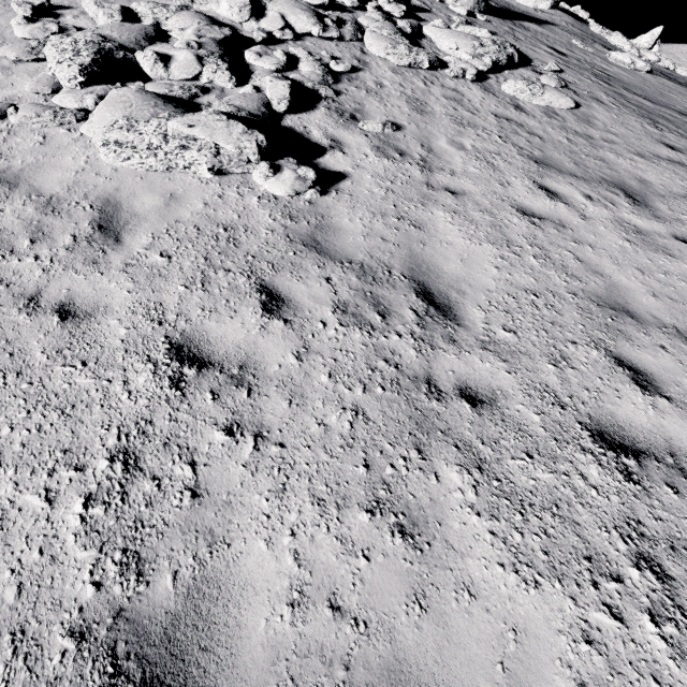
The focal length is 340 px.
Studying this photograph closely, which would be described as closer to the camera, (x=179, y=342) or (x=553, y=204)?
(x=179, y=342)

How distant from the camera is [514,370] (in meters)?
3.68

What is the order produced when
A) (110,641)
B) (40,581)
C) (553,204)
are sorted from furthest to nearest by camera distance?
(553,204)
(40,581)
(110,641)

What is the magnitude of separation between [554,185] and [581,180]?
0.83m

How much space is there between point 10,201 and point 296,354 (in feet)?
14.1

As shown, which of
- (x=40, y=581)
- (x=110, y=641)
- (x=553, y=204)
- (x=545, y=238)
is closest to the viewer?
(x=110, y=641)

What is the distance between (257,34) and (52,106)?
5206 mm

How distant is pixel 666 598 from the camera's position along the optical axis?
2502 mm

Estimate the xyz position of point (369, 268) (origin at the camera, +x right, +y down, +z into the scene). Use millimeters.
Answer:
(340, -965, 4441)

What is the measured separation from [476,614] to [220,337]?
3075 mm

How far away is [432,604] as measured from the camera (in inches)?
92.8

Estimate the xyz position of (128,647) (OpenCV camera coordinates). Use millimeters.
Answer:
(-1301, 1839, 2076)

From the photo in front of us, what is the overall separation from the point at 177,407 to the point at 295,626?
6.14ft

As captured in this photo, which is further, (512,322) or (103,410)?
(512,322)

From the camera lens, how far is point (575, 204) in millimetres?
6328

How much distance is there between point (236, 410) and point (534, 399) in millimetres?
2900

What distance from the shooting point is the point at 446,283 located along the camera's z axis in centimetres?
446

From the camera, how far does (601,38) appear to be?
24.1m

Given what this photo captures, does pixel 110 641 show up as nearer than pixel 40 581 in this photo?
Yes

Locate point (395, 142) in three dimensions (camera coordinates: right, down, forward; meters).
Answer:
(1.03, -3.97, 6.78)

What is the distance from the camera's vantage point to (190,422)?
2924 millimetres

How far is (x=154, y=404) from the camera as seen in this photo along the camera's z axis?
9.80ft

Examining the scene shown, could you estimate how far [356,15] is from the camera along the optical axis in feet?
35.9
